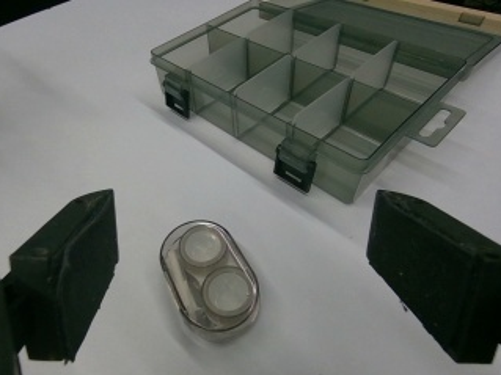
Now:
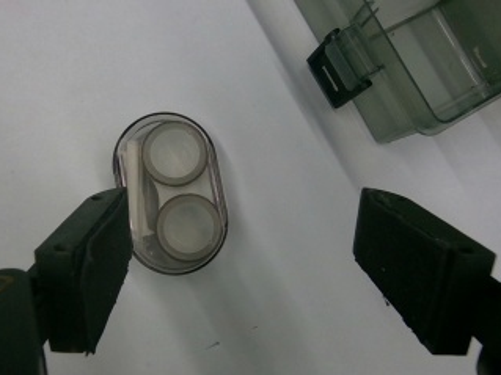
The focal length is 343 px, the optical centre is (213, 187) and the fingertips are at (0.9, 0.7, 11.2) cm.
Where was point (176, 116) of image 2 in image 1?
[196, 222]
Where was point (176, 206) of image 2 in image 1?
[213, 279]
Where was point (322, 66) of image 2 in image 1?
[285, 172]
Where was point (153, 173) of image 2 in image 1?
[190, 262]
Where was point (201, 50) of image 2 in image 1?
[202, 189]
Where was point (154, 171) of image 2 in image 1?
[191, 261]
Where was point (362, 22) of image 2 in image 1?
[291, 134]
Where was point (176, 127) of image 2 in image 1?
[198, 230]
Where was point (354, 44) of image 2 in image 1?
[291, 145]
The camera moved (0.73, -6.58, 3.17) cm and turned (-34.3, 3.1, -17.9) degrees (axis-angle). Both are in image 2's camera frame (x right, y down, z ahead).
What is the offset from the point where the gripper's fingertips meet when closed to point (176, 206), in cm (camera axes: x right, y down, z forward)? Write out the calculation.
Same point in image 1: (213, 279)
Lens distortion: small
Corrected for the turn = (213, 279) rotated by (34.3, -3.1, 17.9) degrees = (198, 63)
Shift in y = 63 − 206 = -143 px
Pixels from centre = 63 − 187 = -124 px
Depth = (focal length × move down − pixels from centre × move ahead) / shift = (343 × (-6.58) − (-124) × 3.17) / (-143) = (-2256.94 − (-393.08)) / (-143) = -1863.86 / (-143) = 13.0 cm
Right of the camera = (x − centre x) × depth / focal length = (176 − 213) × 13.0 / 343 = -1.4 cm
Down from the camera = (y − centre y) × depth / focal length = (206 − 187) × 13.0 / 343 = 0.7 cm
From the fingertips = (right, down, depth) − fingertips = (-1.4, 0.7, 13.0) − (0.9, 0.7, 11.2) = (-2.3, 0.0, 1.8) cm
Between the fingers? no
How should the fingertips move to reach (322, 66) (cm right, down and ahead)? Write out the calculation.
Same point in image 1: (285, 172)
Lens distortion: small
Corrected for the turn = (285, 172) rotated by (34.3, -3.1, 17.9) degrees = (317, -35)
Shift in y = -35 − 66 = -101 px
Pixels from centre = -35 − 187 = -222 px
Depth = (focal length × move down − pixels from centre × move ahead) / shift = (343 × (-6.58) − (-222) × 3.17) / (-101) = (-2256.94 − (-703.74)) / (-101) = -1553.2 / (-101) = 15.4 cm
Right of the camera = (x − centre x) × depth / focal length = (322 − 213) × 15.4 / 343 = 4.9 cm
Down from the camera = (y − centre y) × depth / focal length = (66 − 187) × 15.4 / 343 = -5.4 cm
From the fingertips = (right, down, depth) − fingertips = (4.9, -5.4, 15.4) − (0.9, 0.7, 11.2) = (4.0, -6.1, 4.2) cm
Between the fingers? no
